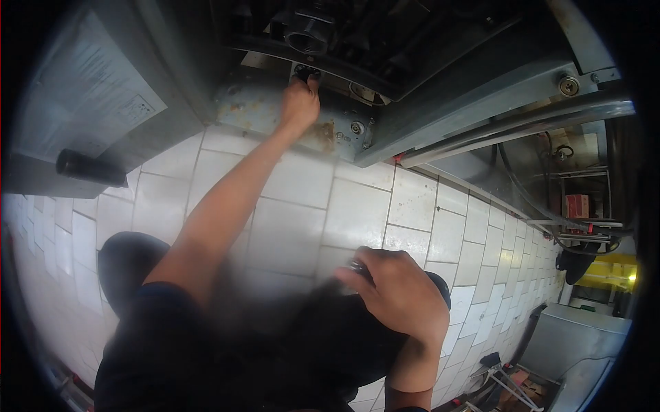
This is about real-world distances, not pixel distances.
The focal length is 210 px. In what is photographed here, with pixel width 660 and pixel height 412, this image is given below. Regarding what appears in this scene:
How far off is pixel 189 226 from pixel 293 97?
269mm

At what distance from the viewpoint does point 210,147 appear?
520 mm

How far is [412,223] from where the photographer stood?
683 mm

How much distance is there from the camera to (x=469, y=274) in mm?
758

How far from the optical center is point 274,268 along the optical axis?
55.7 cm

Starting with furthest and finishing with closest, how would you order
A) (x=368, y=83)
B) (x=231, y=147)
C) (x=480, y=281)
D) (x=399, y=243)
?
(x=480, y=281) > (x=399, y=243) > (x=231, y=147) > (x=368, y=83)

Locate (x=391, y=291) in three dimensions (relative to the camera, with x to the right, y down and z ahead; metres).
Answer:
(0.065, 0.079, 0.193)

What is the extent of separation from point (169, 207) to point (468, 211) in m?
1.084

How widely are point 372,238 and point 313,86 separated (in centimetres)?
47.4

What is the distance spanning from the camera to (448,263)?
0.722 meters

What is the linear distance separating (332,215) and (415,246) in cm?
31.8

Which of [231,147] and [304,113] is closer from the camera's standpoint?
[304,113]

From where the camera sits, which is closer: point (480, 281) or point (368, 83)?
point (368, 83)

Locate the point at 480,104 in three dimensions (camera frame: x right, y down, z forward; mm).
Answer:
(155, -109, 150)

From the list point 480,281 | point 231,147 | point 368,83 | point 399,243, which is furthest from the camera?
point 480,281

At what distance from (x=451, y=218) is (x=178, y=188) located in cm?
94.7

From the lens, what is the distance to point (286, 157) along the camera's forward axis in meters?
0.578

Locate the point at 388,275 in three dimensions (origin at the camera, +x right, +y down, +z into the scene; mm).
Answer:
(63, 64, 202)

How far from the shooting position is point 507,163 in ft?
1.857

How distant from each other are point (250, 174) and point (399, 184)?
51.6 centimetres

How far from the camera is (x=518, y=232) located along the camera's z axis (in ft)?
2.857

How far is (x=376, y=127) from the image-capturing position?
0.465 metres

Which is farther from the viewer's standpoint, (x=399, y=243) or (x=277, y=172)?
(x=399, y=243)
